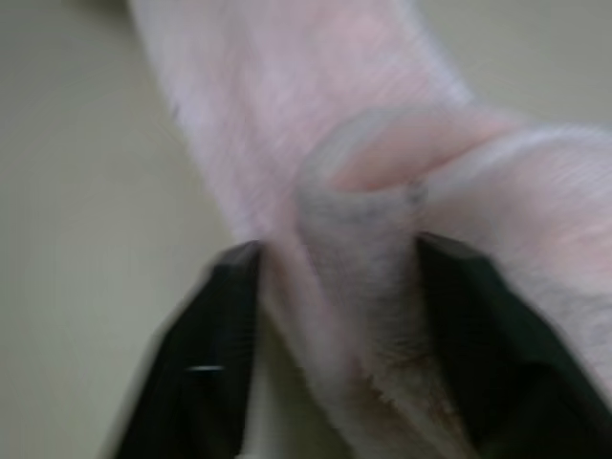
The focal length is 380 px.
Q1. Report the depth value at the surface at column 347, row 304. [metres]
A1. Depth: 0.092 metres.

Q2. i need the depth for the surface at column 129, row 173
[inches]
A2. It's roughly 4.7 inches from the lens.

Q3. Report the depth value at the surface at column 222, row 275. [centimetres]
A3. That's 7.8 centimetres.

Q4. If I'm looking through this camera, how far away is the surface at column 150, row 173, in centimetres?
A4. Somewhere near 12.0 centimetres.

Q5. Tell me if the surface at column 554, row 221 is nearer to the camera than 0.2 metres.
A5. yes

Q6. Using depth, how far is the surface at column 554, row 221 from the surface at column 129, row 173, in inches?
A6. 4.8 inches or so.

